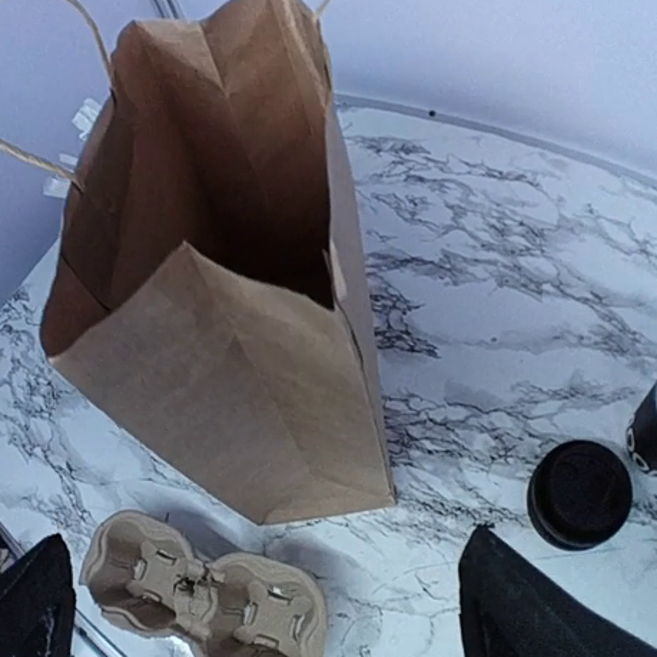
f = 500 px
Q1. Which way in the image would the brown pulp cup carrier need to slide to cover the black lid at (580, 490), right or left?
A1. right

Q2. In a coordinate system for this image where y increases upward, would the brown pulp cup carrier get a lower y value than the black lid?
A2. yes

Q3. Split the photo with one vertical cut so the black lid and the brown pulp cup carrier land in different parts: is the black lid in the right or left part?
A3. right

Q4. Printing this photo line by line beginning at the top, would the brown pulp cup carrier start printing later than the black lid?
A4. yes

